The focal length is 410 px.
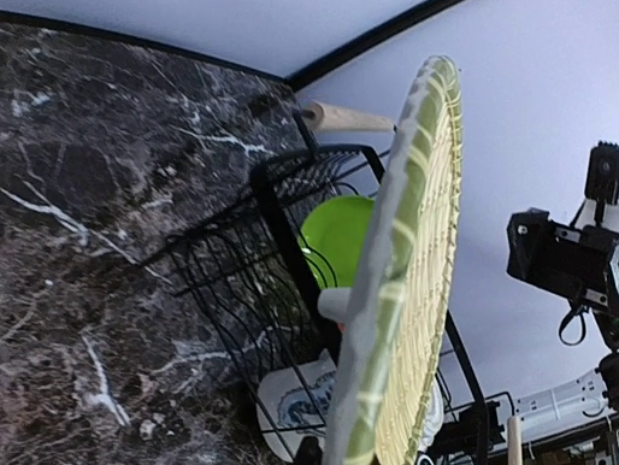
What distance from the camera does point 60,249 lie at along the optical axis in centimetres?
27.1

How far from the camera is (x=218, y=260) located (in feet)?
1.394

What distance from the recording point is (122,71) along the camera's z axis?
39.7cm

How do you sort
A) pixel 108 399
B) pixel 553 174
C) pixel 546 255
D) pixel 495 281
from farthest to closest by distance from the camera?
pixel 495 281 → pixel 553 174 → pixel 546 255 → pixel 108 399

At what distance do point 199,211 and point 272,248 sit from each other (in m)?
0.124

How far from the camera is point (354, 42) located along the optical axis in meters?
0.804

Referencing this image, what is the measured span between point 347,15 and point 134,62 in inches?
16.55

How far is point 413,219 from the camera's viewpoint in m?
0.073

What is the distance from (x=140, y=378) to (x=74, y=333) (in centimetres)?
6.4

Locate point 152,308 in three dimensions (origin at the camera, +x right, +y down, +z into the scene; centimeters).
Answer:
(-13.3, 6.4, 32.8)

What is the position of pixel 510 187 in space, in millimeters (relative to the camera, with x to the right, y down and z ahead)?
(397, -90, 752)

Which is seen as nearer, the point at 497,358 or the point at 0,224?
the point at 0,224

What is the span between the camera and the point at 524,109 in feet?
2.339

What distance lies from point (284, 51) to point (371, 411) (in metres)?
0.761

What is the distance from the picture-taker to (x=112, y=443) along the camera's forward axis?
242mm

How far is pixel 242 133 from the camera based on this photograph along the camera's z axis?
0.575 meters

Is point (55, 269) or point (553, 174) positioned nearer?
point (55, 269)
